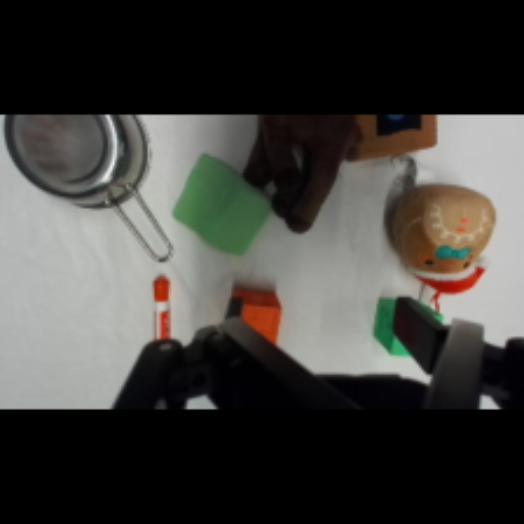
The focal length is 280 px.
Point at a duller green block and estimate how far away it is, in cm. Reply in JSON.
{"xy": [216, 202], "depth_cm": 31.4}
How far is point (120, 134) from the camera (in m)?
0.266
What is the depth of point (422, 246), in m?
0.299
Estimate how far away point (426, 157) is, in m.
0.344
